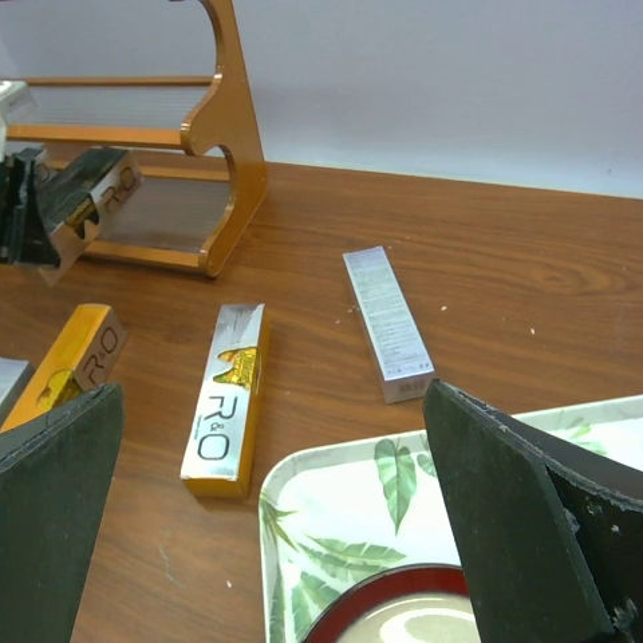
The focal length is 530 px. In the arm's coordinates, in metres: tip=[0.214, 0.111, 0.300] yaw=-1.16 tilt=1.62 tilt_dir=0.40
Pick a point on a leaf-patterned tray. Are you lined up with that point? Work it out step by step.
Leaf-patterned tray: pixel (354, 509)
Spot straight below the gripper: (346, 629)
Offset right in the picture ≈ 0.013 m
Offset up in the picture ≈ 0.087 m
Picture right, in the arm's axes = (cos(yaw), sin(yaw)) = (cos(-1.16), sin(-1.16)) = (0.399, -0.917)
Picture up, in the arm's axes = (-sin(yaw), cos(yaw)) = (0.917, 0.399)
Move = offset right × picture right + offset up × picture up = 0.013 × (0.399, -0.917) + 0.087 × (0.917, 0.399) = (0.085, 0.023) m
Goal = tip + move = (0.214, 0.111) + (0.085, 0.023) = (0.299, 0.134) m
Distance to move = √(0.085² + 0.023²) = 0.088 m
Lined up (within 0.02 m)? 0.088 ≥ 0.02, so no
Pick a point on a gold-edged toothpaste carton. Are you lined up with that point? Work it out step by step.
Gold-edged toothpaste carton: pixel (220, 448)
Spot straight below the gripper: (346, 629)
Offset right in the picture ≈ -0.089 m
Offset up in the picture ≈ 0.131 m
Picture right, in the arm's axes = (cos(yaw), sin(yaw)) = (cos(-1.16), sin(-1.16)) = (0.399, -0.917)
Picture up, in the arm's axes = (-sin(yaw), cos(yaw)) = (0.917, 0.399)
Move = offset right × picture right + offset up × picture up = -0.089 × (0.399, -0.917) + 0.131 × (0.917, 0.399) = (0.085, 0.134) m
Goal = tip + move = (0.214, 0.111) + (0.085, 0.134) = (0.299, 0.245) m
Distance to move = √(0.085² + 0.134²) = 0.159 m
Lined up (within 0.02 m)? 0.159 ≥ 0.02, so no
